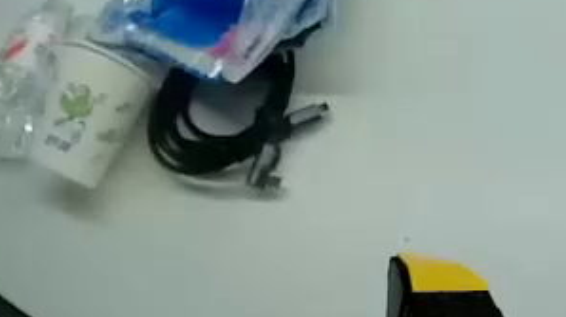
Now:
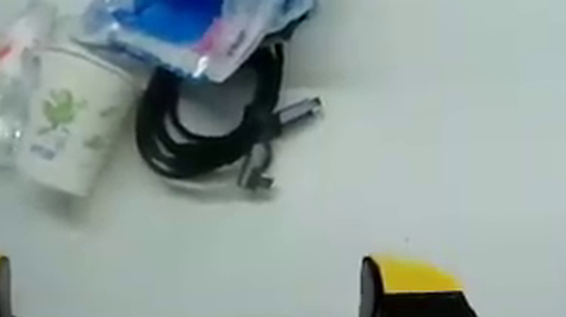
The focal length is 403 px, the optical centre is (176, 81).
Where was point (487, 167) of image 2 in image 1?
[485, 174]
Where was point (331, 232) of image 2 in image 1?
[336, 230]
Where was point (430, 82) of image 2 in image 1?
[433, 92]
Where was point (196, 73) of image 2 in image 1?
[212, 73]
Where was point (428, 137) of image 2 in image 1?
[430, 143]
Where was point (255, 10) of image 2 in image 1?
[271, 17]
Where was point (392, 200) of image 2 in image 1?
[395, 201]
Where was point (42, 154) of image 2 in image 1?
[58, 145]
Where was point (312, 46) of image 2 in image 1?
[323, 54]
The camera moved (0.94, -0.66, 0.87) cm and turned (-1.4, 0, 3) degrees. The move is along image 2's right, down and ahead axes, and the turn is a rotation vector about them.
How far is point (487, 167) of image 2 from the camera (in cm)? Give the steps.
In image 1: (485, 174)
Lens distortion: too large to triangulate
Estimated depth ≈ 14.6 cm
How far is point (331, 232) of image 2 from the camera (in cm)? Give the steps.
In image 1: (336, 230)
Lens distortion: too large to triangulate
Estimated depth ≈ 17.2 cm
